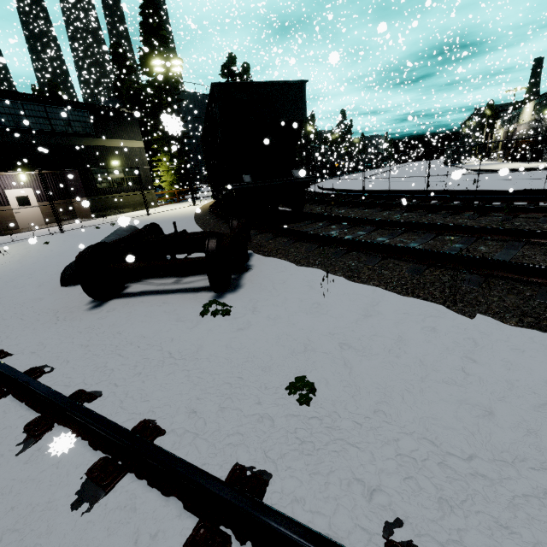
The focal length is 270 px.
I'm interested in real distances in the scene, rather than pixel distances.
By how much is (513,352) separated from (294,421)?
2.17m

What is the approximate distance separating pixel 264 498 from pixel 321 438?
54 cm

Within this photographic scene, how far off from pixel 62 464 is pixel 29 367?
1.61m

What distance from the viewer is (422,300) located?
3646mm

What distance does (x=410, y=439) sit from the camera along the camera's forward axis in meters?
1.80

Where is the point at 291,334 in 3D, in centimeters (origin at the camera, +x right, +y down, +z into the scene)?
(21, 71, 318)

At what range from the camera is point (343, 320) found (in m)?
3.36

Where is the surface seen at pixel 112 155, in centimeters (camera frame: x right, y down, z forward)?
(-1244, -908, 2112)

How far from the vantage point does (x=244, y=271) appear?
529 centimetres

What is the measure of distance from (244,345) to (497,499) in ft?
7.38

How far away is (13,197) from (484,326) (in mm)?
24859

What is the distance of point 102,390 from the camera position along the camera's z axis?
245cm

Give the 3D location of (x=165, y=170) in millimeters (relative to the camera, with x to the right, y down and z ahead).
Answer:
(-10587, -10085, 26781)

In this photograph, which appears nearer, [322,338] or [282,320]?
[322,338]

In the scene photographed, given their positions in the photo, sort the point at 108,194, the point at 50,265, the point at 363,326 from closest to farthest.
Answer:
the point at 363,326
the point at 50,265
the point at 108,194

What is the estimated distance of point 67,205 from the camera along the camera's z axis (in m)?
20.5

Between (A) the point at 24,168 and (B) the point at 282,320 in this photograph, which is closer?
(B) the point at 282,320

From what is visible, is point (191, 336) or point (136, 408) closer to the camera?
point (136, 408)

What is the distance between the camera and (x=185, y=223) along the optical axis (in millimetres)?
13094

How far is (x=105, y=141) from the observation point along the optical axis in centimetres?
2061

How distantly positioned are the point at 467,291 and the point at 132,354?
4.22 meters

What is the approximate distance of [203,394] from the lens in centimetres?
233

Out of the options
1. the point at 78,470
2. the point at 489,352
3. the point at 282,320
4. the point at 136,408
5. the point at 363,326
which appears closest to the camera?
the point at 78,470
